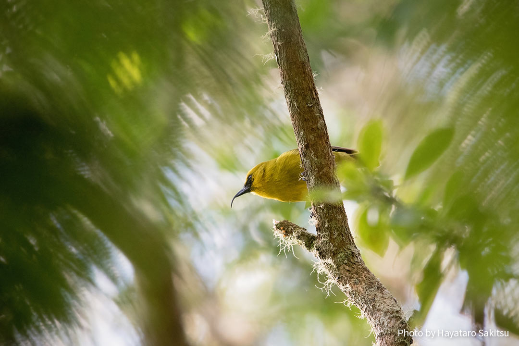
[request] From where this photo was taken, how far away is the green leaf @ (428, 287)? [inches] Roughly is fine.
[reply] approx. 16 inches
